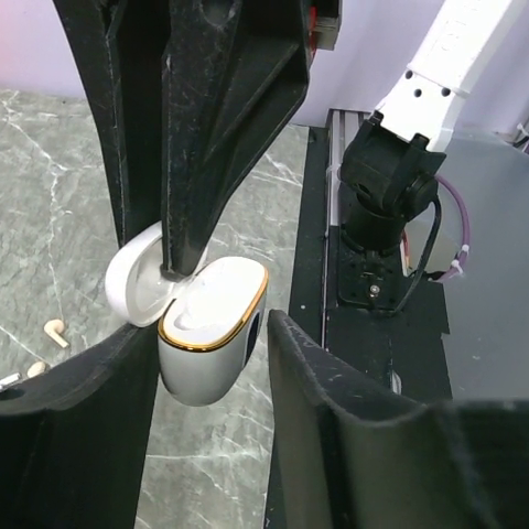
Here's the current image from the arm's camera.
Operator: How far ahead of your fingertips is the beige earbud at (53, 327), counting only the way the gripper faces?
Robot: 13.1 cm
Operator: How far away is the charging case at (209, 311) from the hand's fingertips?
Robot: 2.6 cm
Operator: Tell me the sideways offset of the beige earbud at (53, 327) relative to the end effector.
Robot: left by 16.5 cm
